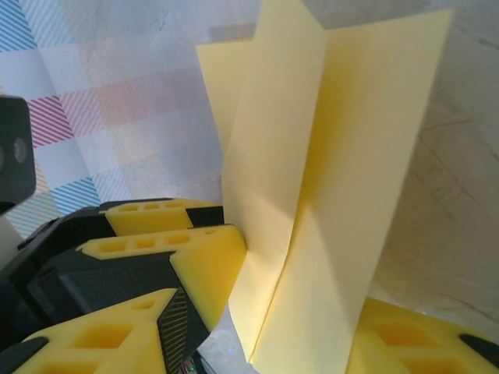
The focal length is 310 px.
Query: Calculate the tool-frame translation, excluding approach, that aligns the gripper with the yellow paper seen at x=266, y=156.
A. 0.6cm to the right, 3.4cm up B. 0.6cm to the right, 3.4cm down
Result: A
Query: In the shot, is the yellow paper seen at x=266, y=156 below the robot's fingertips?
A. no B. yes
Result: A
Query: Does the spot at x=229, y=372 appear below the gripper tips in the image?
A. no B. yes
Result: B
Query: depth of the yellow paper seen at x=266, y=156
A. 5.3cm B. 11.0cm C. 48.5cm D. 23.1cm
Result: B
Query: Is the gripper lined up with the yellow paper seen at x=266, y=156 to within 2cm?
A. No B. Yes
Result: A
